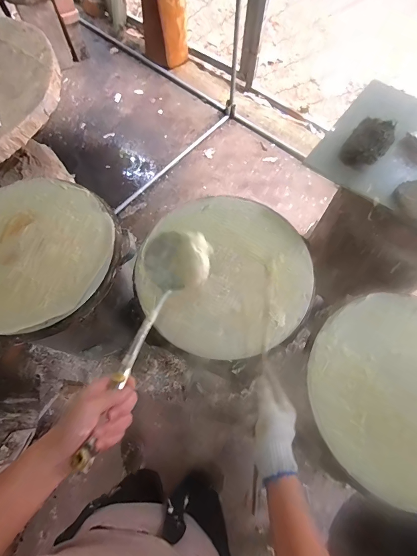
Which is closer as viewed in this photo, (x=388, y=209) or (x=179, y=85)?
(x=388, y=209)

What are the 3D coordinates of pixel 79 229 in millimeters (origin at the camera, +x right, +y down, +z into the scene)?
(-308, -116, 752)

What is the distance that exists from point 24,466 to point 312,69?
8.187ft

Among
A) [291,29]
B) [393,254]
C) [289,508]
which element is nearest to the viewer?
[289,508]

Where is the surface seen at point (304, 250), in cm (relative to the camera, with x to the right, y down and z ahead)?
(22.3, -6.4, 73.2)

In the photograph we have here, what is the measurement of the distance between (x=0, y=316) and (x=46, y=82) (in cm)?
87.5

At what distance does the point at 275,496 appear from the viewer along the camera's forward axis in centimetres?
44.2

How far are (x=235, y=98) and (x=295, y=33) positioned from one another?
1.670 feet

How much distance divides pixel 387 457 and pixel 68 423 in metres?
0.542

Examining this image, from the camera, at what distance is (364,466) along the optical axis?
561 millimetres

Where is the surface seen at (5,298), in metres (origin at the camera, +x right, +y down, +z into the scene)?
(-0.441, 0.046, 0.685)

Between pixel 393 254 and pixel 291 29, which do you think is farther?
pixel 291 29

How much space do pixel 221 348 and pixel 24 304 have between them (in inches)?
16.99

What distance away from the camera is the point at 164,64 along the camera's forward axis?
2.137 m

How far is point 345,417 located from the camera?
1.957 feet

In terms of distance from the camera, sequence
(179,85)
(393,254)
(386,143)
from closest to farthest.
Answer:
(386,143), (393,254), (179,85)

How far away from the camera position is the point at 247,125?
6.621ft

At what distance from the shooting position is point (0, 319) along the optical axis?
2.186 feet

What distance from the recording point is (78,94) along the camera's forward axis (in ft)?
7.006

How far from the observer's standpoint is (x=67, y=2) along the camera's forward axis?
2.034 meters

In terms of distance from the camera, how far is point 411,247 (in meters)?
0.709

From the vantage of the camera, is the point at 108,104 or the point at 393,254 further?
the point at 108,104

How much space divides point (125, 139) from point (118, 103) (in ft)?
1.108
